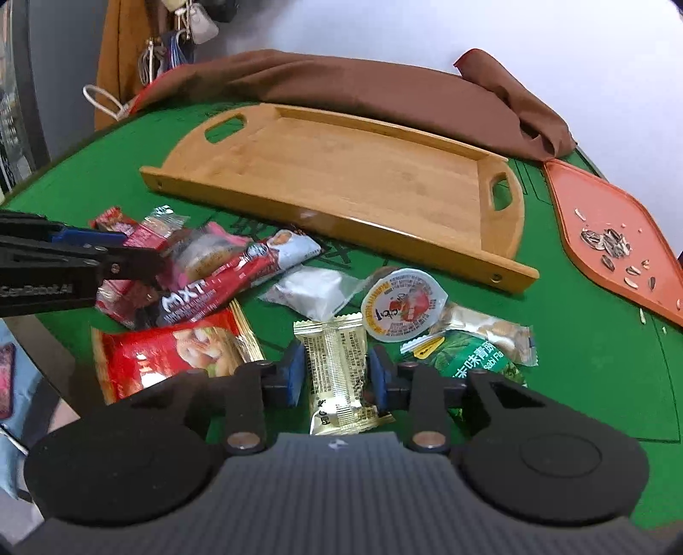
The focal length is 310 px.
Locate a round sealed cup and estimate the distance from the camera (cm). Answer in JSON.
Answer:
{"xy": [404, 305], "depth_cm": 17.3}

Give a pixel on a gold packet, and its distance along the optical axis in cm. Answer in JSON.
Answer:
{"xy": [340, 372], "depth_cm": 13.8}

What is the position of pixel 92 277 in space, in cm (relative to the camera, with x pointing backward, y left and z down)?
(-10.6, 10.3, 0.2)

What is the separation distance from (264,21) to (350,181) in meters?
1.060

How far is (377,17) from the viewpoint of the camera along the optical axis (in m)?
0.781

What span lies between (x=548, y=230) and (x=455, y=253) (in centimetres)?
18.6

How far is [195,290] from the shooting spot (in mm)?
188

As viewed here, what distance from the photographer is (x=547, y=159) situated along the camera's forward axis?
43.8 centimetres

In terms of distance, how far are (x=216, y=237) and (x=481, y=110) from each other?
526mm

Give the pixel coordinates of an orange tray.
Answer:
(611, 222)

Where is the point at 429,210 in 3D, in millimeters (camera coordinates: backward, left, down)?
(-285, -86, -58)

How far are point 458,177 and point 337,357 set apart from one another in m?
0.293

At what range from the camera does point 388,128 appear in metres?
0.412

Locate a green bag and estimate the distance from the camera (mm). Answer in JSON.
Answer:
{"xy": [470, 359], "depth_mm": 157}

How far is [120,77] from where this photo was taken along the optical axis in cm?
75.0

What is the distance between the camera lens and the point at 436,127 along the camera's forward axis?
479 millimetres

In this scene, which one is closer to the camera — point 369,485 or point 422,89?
point 369,485

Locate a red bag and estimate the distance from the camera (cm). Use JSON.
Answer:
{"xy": [171, 350], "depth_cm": 13.3}

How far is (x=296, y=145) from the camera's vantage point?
0.369 metres

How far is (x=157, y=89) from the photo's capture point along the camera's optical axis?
49.1 centimetres

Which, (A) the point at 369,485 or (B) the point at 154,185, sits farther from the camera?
(B) the point at 154,185

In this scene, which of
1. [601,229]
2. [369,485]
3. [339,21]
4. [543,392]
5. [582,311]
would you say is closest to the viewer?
[369,485]
